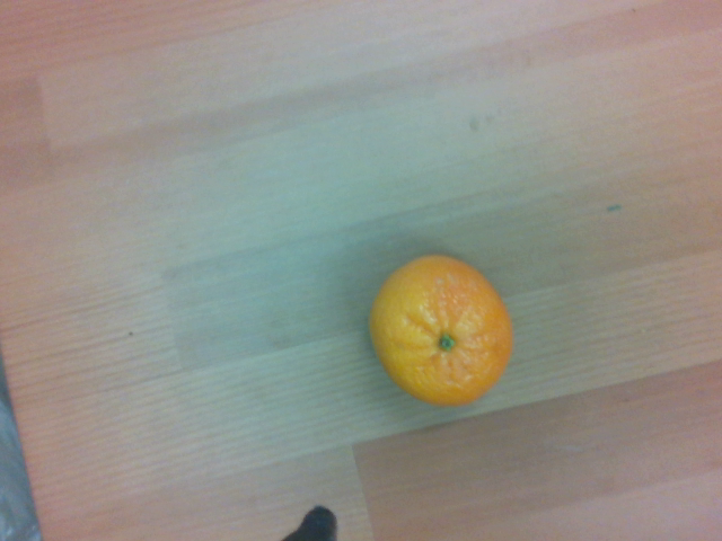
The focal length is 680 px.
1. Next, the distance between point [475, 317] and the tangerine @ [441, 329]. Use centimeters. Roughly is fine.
Just about 1 cm.
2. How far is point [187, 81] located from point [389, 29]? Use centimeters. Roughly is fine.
My estimate is 8 cm.
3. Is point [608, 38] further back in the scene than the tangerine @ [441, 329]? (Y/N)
Y
